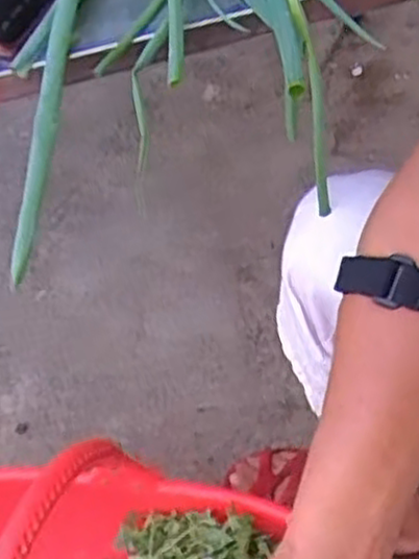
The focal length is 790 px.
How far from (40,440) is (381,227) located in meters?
0.673

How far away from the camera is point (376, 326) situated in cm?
40.2

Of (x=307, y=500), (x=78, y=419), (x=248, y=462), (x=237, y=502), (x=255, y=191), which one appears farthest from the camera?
(x=255, y=191)

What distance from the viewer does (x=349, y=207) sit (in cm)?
48.9

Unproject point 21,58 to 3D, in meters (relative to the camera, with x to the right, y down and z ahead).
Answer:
(-0.105, -0.124, 0.451)

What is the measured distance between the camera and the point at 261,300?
1035 mm

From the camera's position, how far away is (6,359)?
3.515 feet

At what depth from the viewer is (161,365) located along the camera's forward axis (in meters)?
1.012

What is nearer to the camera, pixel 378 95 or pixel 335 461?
pixel 335 461

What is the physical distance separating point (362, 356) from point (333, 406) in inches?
1.18

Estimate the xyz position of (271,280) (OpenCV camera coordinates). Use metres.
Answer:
(0.083, 0.000, 1.054)

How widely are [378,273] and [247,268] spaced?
664 mm

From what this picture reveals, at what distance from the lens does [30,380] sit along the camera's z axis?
1.045 metres

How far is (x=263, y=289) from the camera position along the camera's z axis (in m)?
1.048

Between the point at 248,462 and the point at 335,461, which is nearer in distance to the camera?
the point at 335,461

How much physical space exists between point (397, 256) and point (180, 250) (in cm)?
70.2

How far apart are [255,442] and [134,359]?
19.9 centimetres

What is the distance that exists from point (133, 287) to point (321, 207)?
62.9cm

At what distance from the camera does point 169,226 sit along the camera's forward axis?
1.133 m

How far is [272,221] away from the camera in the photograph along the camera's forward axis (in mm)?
1097

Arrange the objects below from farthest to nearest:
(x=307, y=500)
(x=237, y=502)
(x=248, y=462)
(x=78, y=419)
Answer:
(x=78, y=419) → (x=248, y=462) → (x=237, y=502) → (x=307, y=500)

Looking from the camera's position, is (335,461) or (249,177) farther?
(249,177)

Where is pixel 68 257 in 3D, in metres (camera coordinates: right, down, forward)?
(-0.198, -0.032, 1.139)
